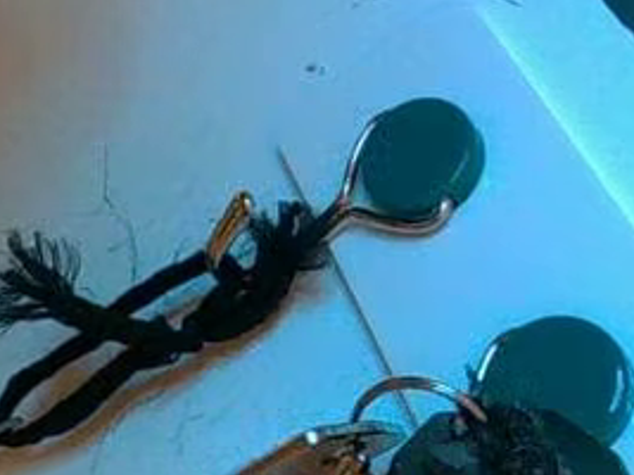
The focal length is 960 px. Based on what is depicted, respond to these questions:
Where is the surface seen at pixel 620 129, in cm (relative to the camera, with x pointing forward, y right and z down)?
(13.4, 4.3, -1.5)

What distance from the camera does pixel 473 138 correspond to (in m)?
0.138

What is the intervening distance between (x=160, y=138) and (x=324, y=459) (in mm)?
72

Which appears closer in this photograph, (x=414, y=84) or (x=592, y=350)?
(x=592, y=350)

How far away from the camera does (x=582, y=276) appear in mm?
125

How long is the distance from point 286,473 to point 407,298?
0.029 m

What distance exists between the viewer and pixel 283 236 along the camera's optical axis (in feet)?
0.473

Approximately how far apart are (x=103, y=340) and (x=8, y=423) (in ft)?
0.071

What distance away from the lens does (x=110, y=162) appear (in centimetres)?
17.6

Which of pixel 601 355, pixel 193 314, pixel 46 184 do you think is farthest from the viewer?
pixel 46 184

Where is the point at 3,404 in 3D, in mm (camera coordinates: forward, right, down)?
(156, -50, 27)

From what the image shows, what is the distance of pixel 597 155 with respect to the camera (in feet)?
0.436

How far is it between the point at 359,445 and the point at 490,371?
2.0 centimetres

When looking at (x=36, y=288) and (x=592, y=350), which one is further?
(x=36, y=288)

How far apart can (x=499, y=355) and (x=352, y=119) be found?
5.0 centimetres

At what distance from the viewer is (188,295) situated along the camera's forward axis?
0.487 ft

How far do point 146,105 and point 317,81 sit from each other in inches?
1.38

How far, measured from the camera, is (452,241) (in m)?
0.135

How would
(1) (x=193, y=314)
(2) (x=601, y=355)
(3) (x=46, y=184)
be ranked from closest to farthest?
1. (2) (x=601, y=355)
2. (1) (x=193, y=314)
3. (3) (x=46, y=184)

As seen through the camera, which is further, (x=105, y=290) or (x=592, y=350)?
(x=105, y=290)

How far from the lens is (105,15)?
0.639ft

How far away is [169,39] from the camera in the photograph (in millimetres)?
185

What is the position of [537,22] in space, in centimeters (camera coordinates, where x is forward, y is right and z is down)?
(14.8, 3.4, -3.3)
